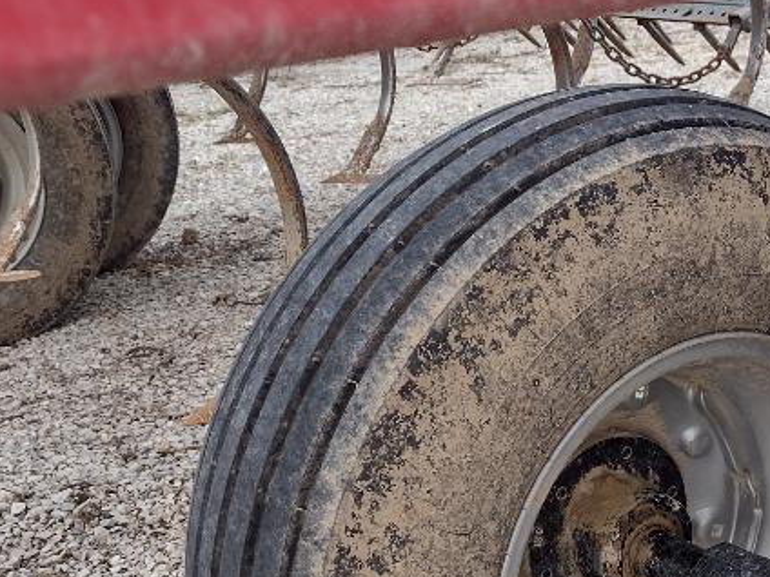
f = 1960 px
Please report the distance between the lens and the black rubber tire at 440,488. 5.2 ft
Where along the depth axis is the curved tine at 273,162, counting from the camera? 10.8 ft
Distance from camera: which is greater, point 562,204 or point 89,48? Point 562,204
What's the range from the camera to point 416,543? 5.2 ft
